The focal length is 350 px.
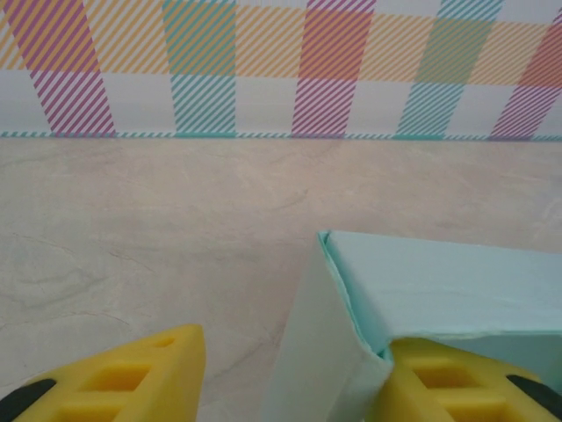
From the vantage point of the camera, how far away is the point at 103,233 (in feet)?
1.151

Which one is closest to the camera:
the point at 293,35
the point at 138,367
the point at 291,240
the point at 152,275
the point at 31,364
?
the point at 138,367

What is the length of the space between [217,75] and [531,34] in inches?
17.65

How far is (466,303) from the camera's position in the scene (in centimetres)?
7.6

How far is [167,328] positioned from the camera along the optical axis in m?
0.283

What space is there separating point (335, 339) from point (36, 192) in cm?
42.2

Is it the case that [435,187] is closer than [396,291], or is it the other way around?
[396,291]

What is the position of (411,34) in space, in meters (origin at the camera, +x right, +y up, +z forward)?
(0.184, 0.241, 0.464)

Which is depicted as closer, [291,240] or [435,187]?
[291,240]

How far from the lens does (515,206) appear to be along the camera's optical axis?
44.0cm

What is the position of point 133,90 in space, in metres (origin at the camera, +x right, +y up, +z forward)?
(-0.194, 0.166, 0.467)

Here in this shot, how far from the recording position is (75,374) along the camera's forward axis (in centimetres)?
6.5

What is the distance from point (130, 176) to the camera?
1.376 feet

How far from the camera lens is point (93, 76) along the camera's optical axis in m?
0.447

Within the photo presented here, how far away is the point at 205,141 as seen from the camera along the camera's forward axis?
0.489 metres

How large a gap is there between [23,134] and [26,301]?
311mm

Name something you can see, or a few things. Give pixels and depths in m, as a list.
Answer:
- paper box [439, 281]: 0.082 m

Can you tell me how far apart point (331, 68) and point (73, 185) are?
36.7cm
